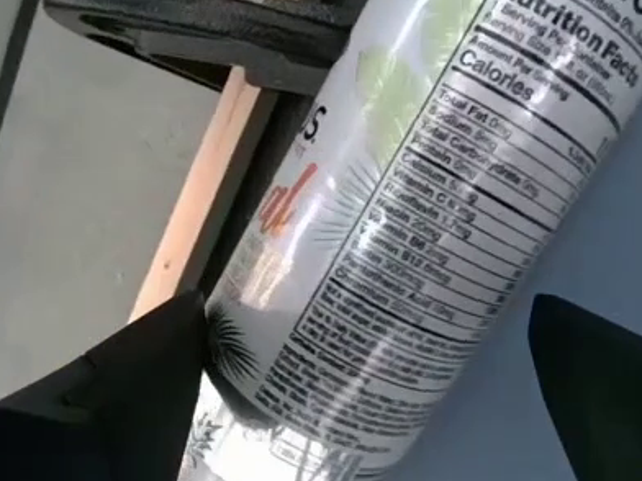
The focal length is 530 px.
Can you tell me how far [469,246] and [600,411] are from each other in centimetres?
3.3

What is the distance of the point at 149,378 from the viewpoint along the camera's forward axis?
75mm

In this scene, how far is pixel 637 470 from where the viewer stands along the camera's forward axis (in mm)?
74

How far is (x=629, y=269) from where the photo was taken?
4.37 inches

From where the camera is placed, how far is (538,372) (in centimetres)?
10.0

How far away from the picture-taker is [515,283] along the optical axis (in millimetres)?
91

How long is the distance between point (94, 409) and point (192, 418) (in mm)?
34

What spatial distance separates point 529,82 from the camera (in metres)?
0.078

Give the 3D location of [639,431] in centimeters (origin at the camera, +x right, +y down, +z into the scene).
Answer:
(4.5, 2.7, 7.4)

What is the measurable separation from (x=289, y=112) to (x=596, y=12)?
8.1 centimetres

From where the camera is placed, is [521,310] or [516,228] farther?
[521,310]

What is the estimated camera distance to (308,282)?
0.088m

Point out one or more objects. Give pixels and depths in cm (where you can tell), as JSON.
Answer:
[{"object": "black bracket", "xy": [190, 22]}, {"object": "silver canned beverage", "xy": [454, 177], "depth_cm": 8.1}]

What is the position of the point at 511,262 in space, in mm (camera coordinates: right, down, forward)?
(31, 4, 87)

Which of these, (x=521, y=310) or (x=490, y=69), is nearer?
(x=490, y=69)

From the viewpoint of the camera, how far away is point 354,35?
9.0 centimetres

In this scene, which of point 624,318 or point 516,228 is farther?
point 624,318
